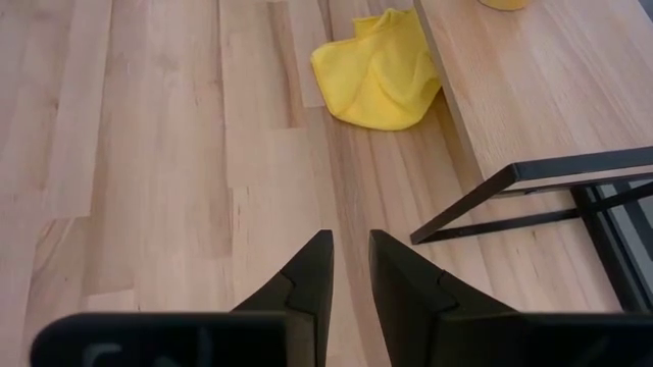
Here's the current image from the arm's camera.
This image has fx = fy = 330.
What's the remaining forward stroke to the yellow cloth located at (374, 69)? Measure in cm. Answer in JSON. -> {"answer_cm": 34.1}
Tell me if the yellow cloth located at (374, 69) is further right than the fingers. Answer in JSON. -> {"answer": true}
